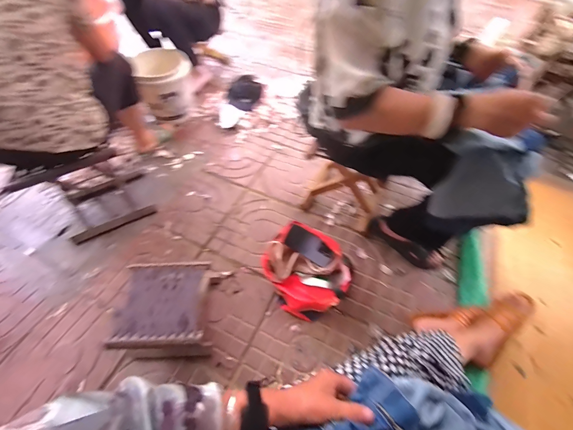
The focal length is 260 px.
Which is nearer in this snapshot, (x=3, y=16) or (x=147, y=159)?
(x=3, y=16)

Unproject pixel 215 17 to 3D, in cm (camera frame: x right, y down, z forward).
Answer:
(-41.1, -113.7, 151.4)

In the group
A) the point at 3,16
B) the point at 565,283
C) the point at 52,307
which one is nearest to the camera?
the point at 3,16

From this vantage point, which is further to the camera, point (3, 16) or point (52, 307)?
point (52, 307)

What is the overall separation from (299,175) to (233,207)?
0.323 metres

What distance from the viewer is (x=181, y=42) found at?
1.595 m

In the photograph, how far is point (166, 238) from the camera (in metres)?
1.008

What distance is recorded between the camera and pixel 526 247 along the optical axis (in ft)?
3.523

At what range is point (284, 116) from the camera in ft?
4.756

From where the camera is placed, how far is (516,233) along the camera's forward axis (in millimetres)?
1117

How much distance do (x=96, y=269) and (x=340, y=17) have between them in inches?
41.51

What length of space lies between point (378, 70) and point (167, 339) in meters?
0.762

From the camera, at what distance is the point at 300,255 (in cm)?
87.4

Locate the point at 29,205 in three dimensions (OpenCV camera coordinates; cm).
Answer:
(-108.6, -3.9, 111.1)

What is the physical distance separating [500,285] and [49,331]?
1.642 m

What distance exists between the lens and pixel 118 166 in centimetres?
122.0

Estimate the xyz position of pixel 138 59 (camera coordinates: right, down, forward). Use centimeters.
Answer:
(-70.4, -74.0, 125.0)

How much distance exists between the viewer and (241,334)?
32.68 inches

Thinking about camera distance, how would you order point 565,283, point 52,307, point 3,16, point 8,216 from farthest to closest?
point 8,216
point 565,283
point 52,307
point 3,16

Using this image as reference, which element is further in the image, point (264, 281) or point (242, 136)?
point (242, 136)

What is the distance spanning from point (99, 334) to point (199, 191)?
605mm

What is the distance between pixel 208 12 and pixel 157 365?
67.88 inches

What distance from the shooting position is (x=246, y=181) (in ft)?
3.868
